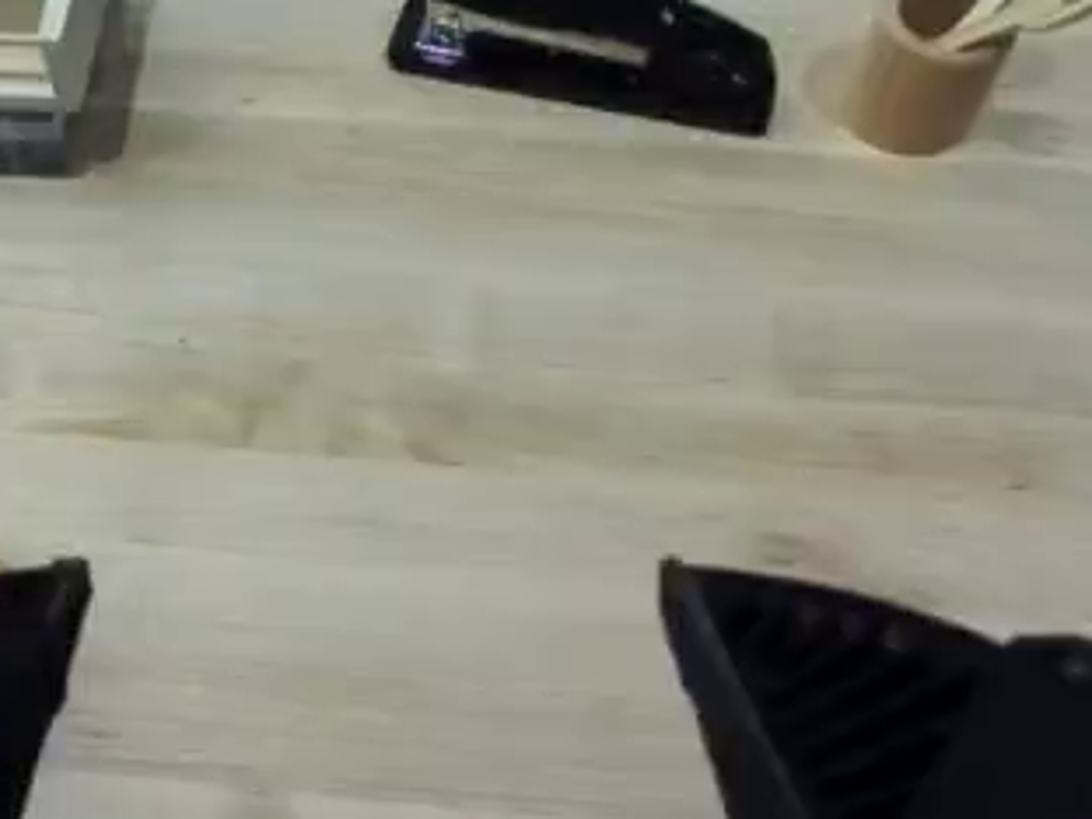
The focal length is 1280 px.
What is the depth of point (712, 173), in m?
0.593
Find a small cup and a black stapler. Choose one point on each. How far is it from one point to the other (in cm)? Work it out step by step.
Small cup: at (918, 99), depth ≈ 57.0 cm
Black stapler: at (530, 22), depth ≈ 59.3 cm
Gap across the image ≈ 17.5 cm
Depth gap = 59.3 − 57.0 = 2.3 cm
Distance = √(gap across the image² + depth gap²) = √(17.5² + 2.3²) = 17.7 cm
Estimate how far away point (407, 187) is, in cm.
59.2
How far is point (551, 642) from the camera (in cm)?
47.9
